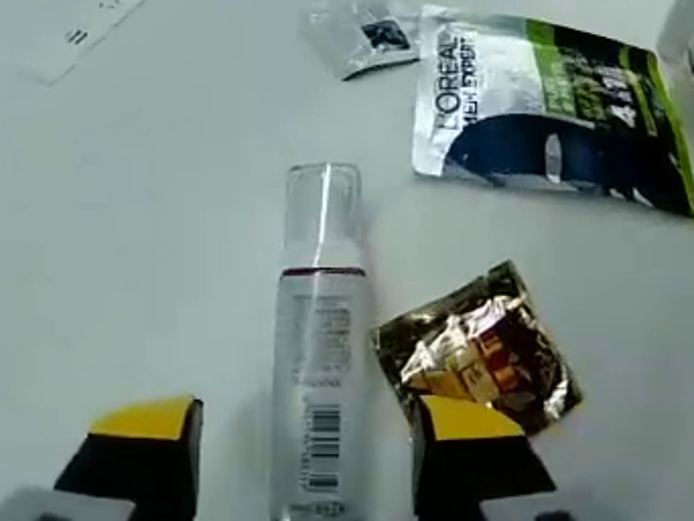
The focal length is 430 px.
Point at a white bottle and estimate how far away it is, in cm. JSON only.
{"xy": [325, 292], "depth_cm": 12.8}
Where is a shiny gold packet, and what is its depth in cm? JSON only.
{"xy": [477, 343], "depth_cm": 13.8}
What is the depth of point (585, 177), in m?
0.160
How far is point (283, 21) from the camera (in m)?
0.238
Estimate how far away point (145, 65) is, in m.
0.239
